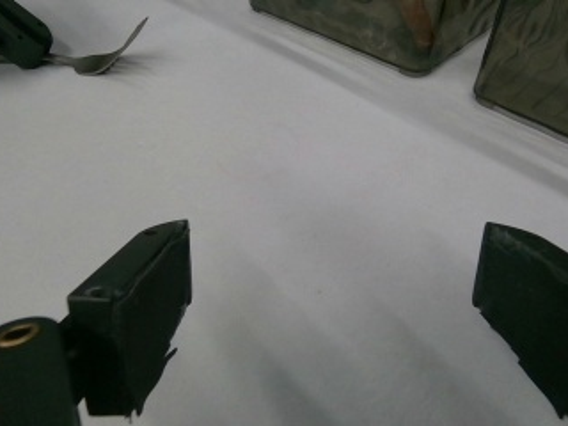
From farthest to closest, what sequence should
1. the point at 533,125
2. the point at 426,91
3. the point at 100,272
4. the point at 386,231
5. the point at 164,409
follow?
the point at 426,91 → the point at 533,125 → the point at 386,231 → the point at 164,409 → the point at 100,272

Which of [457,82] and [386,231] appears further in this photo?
[457,82]

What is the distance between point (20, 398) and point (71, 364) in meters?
0.015

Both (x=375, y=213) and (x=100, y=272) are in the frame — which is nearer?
(x=100, y=272)

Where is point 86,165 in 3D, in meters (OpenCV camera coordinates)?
(-0.095, -0.023, 0.187)

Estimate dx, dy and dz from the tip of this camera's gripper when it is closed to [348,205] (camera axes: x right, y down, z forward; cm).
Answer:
(1.4, -1.2, 4.3)

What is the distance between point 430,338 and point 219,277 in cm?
7.4

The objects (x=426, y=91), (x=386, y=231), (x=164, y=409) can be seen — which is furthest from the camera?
(x=426, y=91)

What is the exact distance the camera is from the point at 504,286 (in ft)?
0.277

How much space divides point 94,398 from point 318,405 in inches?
2.57

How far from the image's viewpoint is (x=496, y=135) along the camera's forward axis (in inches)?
6.73

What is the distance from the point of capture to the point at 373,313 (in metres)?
0.125

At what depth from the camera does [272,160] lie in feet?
0.576

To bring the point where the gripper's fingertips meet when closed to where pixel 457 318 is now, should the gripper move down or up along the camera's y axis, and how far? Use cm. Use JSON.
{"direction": "down", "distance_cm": 2.5}

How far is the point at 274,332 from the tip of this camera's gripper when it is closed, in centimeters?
3.6

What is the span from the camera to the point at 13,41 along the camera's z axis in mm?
236

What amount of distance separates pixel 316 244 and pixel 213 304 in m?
0.043

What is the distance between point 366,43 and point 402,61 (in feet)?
0.080

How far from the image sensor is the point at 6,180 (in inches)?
7.33

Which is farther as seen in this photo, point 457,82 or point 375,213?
point 457,82

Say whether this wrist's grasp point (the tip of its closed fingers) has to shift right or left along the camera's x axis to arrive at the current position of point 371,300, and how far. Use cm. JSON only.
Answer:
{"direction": "right", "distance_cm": 1.8}

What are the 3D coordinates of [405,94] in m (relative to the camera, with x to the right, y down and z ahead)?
(0.063, -0.061, 0.196)

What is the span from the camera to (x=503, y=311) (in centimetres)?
8.6

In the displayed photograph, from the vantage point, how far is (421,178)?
0.524 ft

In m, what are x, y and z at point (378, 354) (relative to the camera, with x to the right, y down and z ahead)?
(0.029, 0.043, 0.117)

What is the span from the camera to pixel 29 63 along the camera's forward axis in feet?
0.807

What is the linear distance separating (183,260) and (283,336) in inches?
2.05
